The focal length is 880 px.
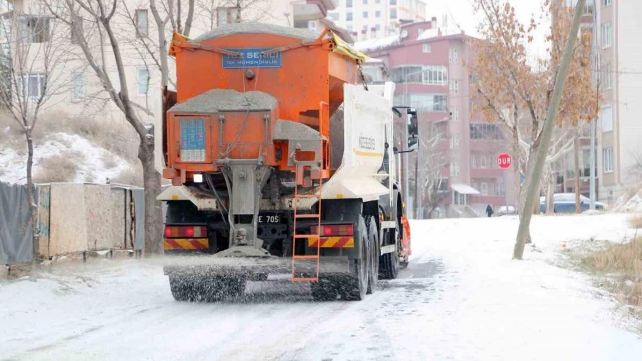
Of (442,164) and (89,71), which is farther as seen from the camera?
(442,164)

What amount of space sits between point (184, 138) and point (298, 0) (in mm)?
37012

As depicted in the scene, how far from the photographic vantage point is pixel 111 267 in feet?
59.1

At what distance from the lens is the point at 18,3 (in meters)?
18.6

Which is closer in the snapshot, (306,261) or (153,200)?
(306,261)

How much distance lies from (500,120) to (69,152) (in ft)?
62.6

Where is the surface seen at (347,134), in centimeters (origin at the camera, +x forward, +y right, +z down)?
(1172, 36, -62)

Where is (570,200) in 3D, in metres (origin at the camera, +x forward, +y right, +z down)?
(59.81, 17.05, 1.38)

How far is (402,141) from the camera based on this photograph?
25359mm

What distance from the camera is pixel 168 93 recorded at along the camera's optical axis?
1213 centimetres

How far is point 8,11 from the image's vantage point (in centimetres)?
1636

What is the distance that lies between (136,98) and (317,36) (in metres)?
33.4

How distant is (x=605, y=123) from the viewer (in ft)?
193

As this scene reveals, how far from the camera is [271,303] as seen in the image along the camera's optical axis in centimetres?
1202

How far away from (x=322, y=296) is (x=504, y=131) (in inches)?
1726

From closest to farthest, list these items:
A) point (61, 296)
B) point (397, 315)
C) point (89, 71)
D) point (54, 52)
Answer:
point (397, 315), point (61, 296), point (54, 52), point (89, 71)

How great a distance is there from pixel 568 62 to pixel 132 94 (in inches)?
1172

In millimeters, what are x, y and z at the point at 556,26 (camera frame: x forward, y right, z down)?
(21953, 5910, -3858)

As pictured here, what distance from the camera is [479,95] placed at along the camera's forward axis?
23516 mm

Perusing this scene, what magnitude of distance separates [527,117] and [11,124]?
1129 inches

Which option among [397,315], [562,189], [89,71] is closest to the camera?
[397,315]

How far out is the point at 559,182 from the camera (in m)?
78.1

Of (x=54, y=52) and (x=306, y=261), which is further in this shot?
(x=54, y=52)
